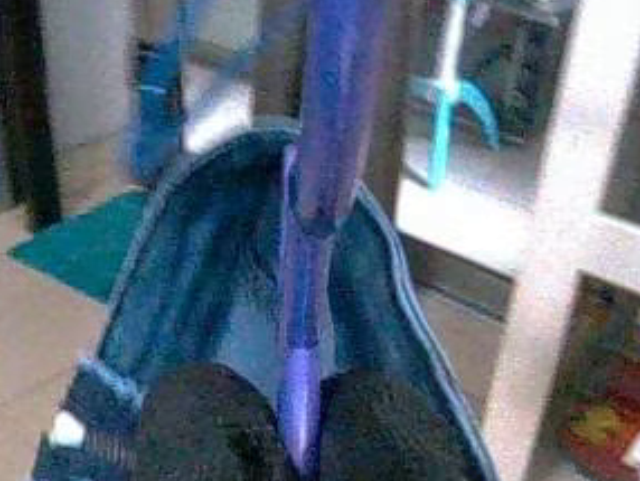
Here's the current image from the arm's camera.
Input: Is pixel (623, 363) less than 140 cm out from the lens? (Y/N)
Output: Y
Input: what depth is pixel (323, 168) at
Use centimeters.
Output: 8.0 cm
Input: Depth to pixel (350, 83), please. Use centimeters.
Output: 7.4 cm
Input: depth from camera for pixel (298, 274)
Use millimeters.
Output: 89 mm
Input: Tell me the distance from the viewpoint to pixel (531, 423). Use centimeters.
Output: 99.7 cm
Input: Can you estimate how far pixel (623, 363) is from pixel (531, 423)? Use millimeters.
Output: 143 mm
